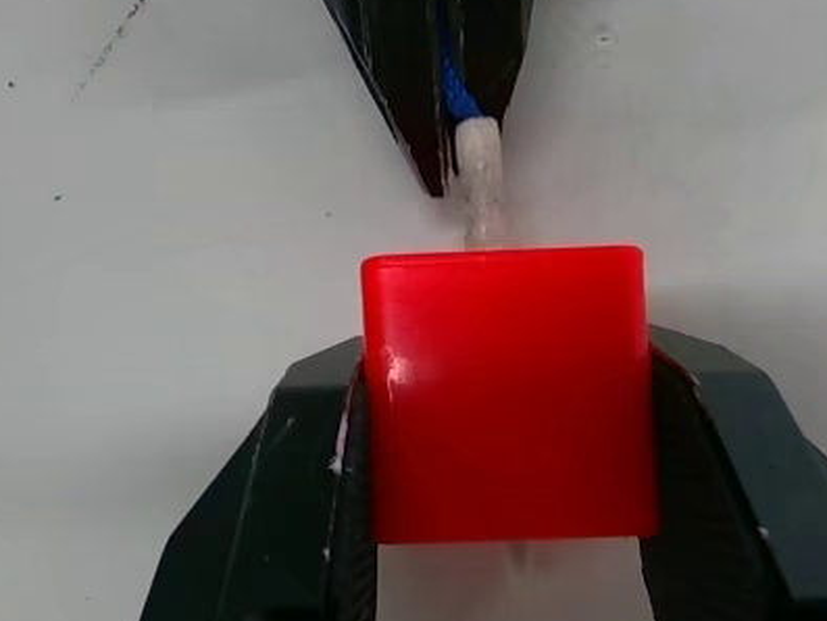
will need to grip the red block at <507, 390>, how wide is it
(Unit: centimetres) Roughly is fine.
3 cm
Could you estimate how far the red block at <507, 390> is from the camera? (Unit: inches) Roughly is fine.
Somewhere near 3 in.
